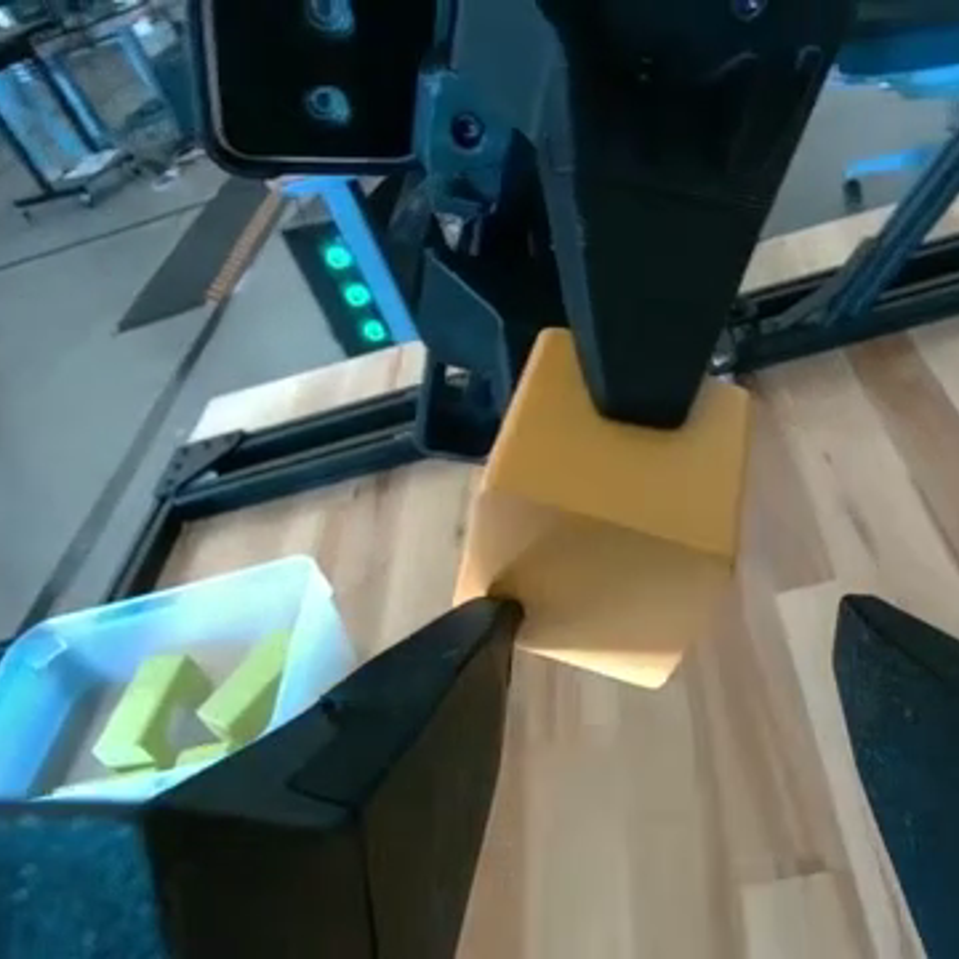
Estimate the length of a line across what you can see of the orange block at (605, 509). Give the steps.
True size ≈ 3.1 cm
Edge pixels: (486, 470), (737, 553)
Size in the image = √((737 - 486)² + (553 - 470)²) = 264 px
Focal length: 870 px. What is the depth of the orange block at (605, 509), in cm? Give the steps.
Depth = focal length × true size / size in the image = 870 × 3.1 / 264 = 10.2 cm
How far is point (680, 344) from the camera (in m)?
0.111
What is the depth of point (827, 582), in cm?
43.8
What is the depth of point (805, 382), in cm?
56.9
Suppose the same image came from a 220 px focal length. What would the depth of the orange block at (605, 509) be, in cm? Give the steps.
Depth = focal length × true size / size in the image = 220 × 3.1 / 264 = 2.6 cm
